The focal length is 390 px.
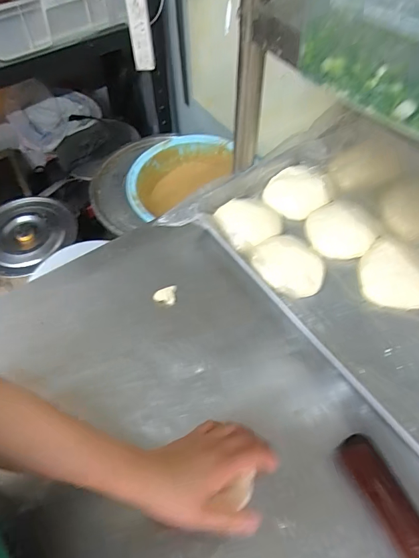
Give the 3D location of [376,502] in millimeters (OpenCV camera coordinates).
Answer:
(182, 244, 422)

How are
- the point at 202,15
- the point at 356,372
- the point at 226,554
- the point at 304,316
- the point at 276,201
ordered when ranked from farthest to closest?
the point at 202,15 > the point at 276,201 > the point at 304,316 > the point at 356,372 > the point at 226,554

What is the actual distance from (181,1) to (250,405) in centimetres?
104.8

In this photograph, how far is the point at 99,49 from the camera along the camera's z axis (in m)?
1.125

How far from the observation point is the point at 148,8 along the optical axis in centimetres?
104.6

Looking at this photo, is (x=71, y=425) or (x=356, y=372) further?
(x=356, y=372)

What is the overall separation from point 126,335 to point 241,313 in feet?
0.547

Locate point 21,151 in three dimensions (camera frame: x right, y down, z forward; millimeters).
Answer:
(-789, -534, 1619)

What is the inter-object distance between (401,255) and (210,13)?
865 millimetres

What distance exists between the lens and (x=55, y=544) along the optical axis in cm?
41.3

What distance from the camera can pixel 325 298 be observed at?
564 millimetres

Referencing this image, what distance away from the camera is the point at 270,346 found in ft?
1.718

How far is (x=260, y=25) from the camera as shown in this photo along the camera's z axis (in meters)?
0.454

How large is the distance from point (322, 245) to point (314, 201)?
0.090 meters

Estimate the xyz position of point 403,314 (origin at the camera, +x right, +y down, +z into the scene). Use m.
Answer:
(0.277, 0.051, 0.550)

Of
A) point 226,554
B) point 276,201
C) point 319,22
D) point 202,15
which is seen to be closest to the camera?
point 319,22

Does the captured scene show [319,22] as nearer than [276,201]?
Yes

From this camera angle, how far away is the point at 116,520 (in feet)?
1.413

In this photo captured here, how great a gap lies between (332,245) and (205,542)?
0.439 m

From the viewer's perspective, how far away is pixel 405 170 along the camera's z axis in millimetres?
617

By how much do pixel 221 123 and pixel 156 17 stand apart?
1.236 ft

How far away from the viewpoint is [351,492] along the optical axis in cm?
42.8

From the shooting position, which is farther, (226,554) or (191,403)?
(191,403)
